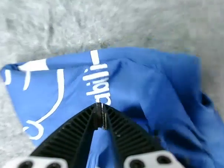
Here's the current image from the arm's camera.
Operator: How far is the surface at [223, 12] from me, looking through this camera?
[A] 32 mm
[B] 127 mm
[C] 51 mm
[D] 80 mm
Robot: B
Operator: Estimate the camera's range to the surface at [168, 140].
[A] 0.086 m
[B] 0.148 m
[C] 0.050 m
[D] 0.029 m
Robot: B
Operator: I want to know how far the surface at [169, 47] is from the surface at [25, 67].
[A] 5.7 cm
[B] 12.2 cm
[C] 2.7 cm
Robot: B
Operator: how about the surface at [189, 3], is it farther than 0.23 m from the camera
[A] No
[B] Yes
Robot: A
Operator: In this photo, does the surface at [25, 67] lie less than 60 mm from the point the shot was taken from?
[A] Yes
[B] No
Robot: B
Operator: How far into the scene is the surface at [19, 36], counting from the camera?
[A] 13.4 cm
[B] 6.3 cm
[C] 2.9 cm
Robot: A
